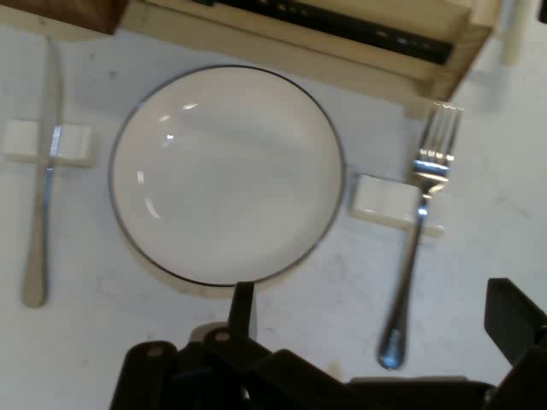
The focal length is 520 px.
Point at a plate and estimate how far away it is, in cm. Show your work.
Position in the image: (226, 175)
Edges: (111, 194), (342, 156)
Span in pixels = sqrt((342 - 111)**2 + (194 - 156)**2) = 234 px
Physical span ~ 18.4 cm
Depth = focal length * physical span / span in pixels = 520 * 18.4 / 234 = 40.9 cm
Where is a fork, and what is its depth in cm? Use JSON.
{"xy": [418, 231], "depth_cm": 40.7}
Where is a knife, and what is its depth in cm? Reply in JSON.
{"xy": [43, 179], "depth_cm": 43.6}
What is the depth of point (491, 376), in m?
0.381
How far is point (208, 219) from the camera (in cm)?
41.9
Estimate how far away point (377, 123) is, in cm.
44.2
